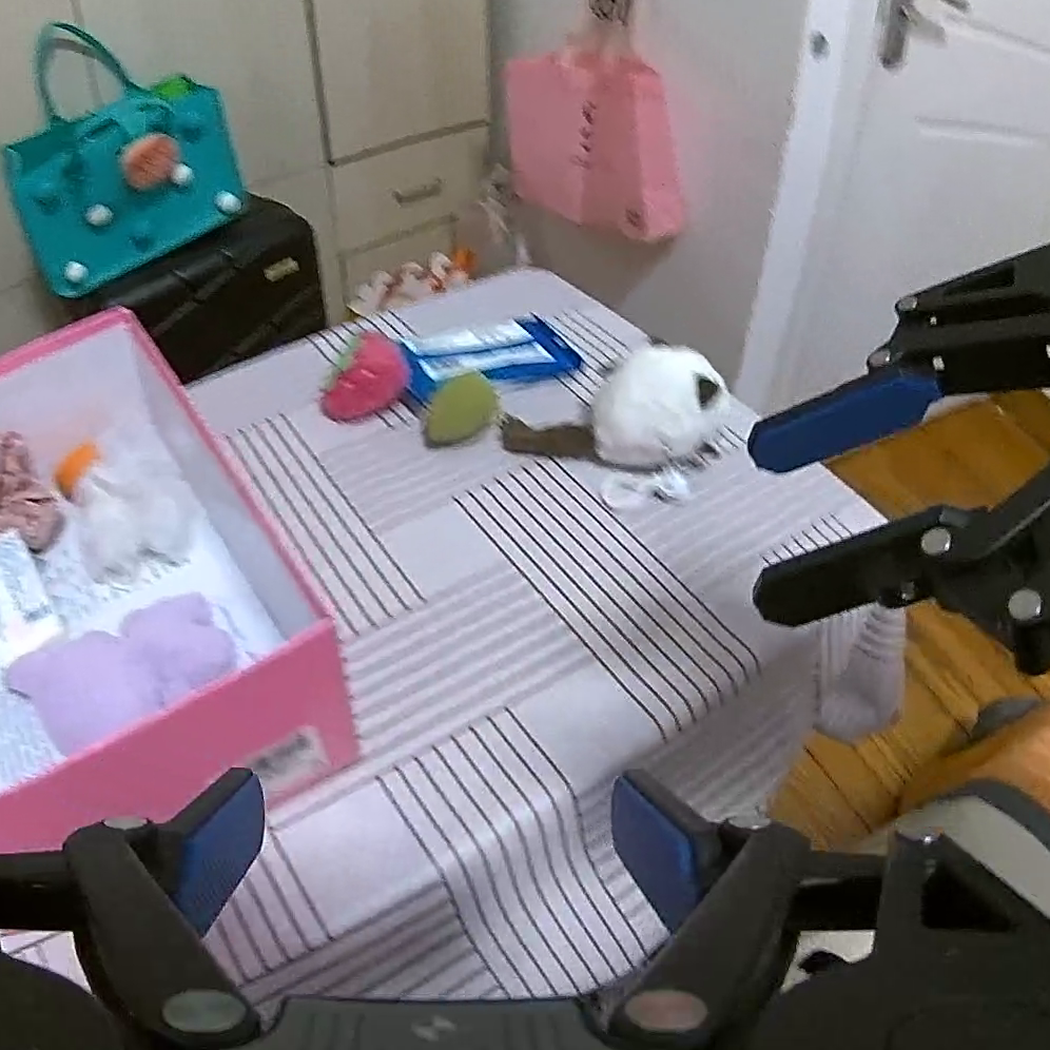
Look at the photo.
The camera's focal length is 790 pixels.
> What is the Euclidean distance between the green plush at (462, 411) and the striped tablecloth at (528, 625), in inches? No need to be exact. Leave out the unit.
6
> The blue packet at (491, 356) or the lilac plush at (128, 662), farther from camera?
blue packet
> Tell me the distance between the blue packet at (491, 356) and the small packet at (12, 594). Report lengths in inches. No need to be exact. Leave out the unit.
14
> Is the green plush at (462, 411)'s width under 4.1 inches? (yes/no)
Yes.
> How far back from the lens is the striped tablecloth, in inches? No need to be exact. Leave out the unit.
16
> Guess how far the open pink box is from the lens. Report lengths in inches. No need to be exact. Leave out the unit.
10
